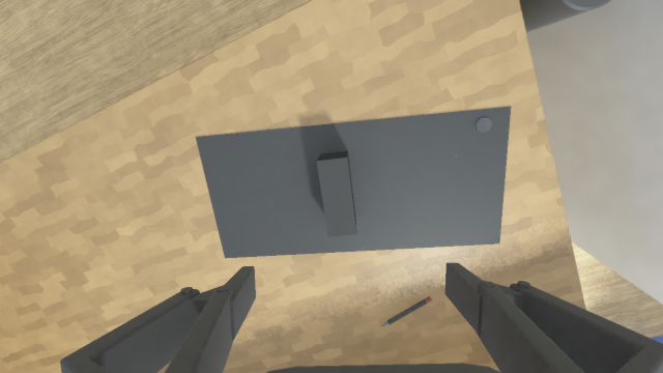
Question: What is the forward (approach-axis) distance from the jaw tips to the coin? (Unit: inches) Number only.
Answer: 11.8

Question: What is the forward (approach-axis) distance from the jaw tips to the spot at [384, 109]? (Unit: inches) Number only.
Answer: 12.2

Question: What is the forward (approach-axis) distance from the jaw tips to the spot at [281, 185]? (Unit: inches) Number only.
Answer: 13.6

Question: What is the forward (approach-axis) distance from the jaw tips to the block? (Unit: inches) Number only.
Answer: 11.3

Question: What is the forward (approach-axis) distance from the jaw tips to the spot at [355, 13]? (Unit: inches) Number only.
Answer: 11.4

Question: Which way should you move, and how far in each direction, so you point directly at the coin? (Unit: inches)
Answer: 8.8 right and 4.2 up

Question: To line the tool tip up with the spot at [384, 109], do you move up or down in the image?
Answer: up

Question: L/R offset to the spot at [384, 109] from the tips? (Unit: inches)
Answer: 2.9 right

